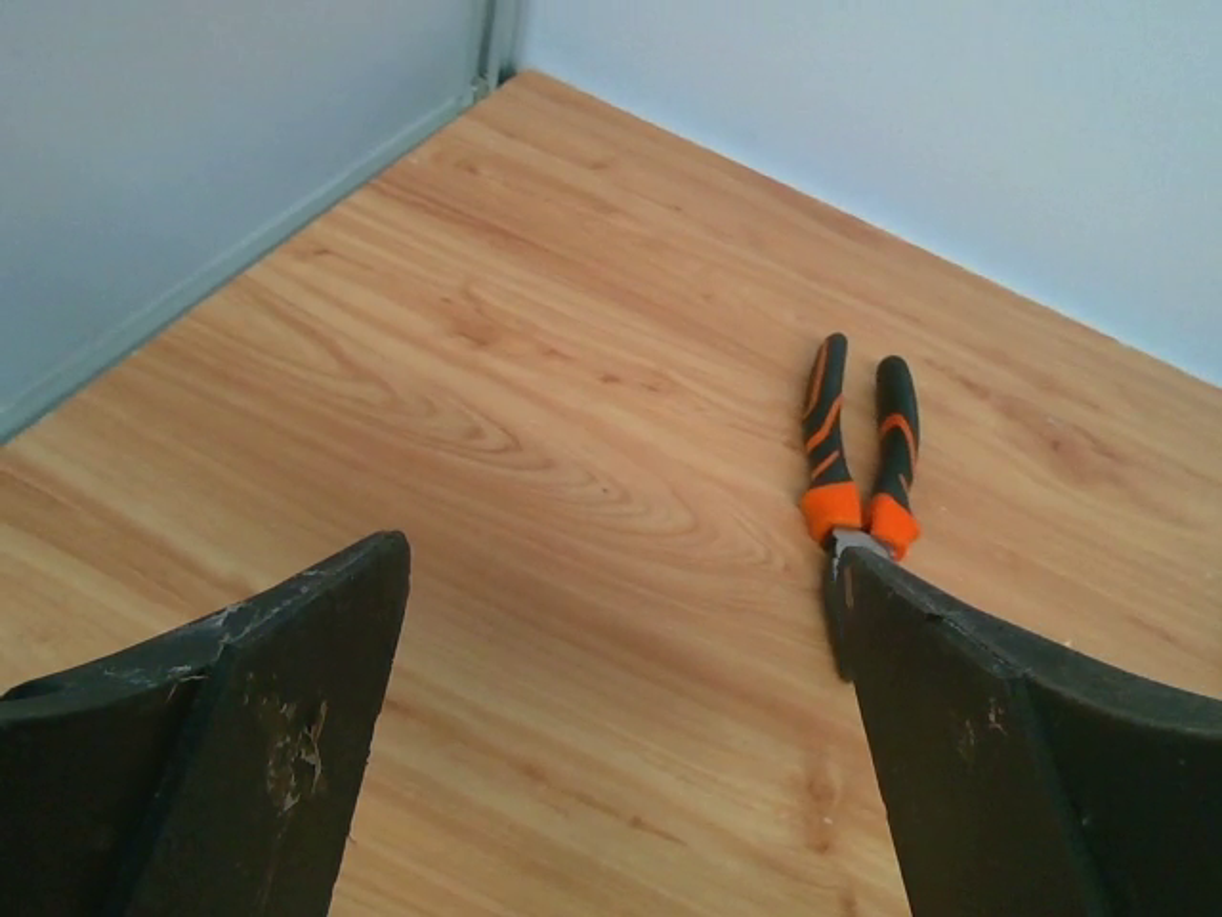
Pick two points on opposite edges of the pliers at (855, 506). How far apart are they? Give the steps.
True size ≈ 5.1 cm
Endpoints: (800, 506), (909, 506)
Size in the image = 909 − 800 = 109 px
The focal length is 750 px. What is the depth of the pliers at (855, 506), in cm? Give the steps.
Distance from the camera = focal length × true size / size in the image = 750 × 5.1 / 109 = 35.1 cm
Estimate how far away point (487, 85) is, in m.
0.568
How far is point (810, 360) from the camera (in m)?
0.422
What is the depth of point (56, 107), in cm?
27.5
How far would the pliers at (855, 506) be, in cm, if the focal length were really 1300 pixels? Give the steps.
Distance from the camera = focal length × true size / size in the image = 1300 × 5.1 / 109 = 60.8 cm
